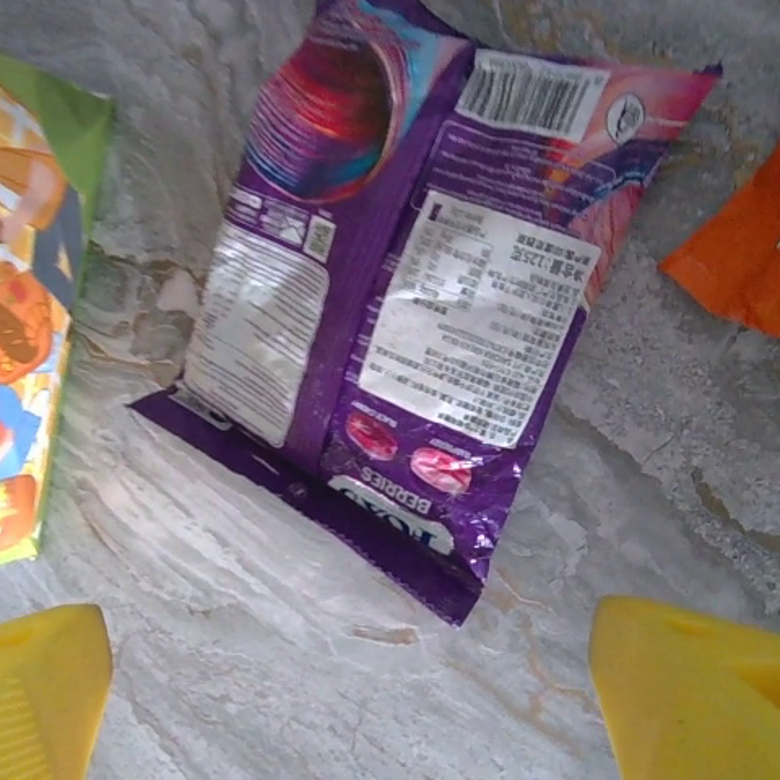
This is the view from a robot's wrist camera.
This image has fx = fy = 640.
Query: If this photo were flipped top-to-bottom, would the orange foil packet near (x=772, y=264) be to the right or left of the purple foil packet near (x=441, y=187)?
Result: right
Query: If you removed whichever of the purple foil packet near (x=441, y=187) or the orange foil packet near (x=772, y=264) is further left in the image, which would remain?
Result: the orange foil packet
